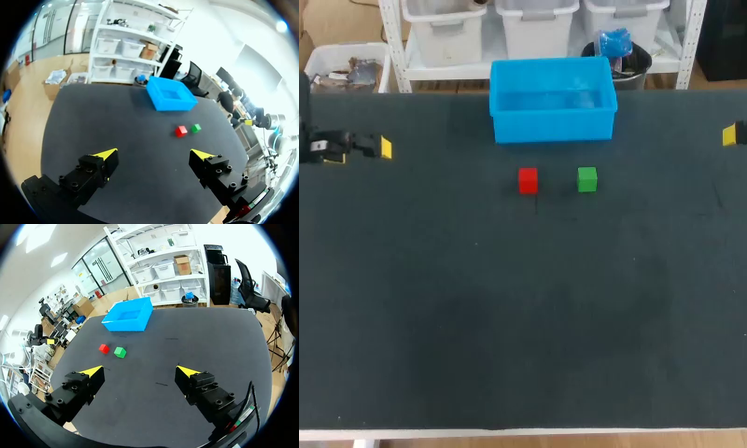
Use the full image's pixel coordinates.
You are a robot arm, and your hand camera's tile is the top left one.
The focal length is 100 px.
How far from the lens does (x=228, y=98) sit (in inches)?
52.87

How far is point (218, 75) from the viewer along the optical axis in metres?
2.61

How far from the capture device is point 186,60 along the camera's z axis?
82.81 inches

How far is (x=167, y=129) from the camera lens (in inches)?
14.40

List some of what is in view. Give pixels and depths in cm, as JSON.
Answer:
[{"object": "red cube", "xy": [181, 130], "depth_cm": 35.0}]

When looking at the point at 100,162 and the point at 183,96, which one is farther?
the point at 183,96

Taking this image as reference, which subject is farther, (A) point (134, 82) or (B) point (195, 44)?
(B) point (195, 44)

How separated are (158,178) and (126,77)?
1.51 meters

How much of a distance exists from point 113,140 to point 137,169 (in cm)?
10.3

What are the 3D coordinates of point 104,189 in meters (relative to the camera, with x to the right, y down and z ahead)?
(-0.114, 0.174, 0.157)

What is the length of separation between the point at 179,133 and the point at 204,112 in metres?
0.35

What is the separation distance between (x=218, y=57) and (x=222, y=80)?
758 millimetres

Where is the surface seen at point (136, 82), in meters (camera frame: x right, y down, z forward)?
(-0.253, -0.471, 1.389)

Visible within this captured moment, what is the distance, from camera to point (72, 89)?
0.926ft

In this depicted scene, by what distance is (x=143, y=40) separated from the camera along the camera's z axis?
1227 millimetres

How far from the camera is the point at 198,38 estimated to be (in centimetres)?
170.5

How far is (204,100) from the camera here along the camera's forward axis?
74.1 cm

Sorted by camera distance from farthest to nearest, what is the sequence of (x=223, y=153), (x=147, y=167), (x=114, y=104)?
1. (x=223, y=153)
2. (x=114, y=104)
3. (x=147, y=167)
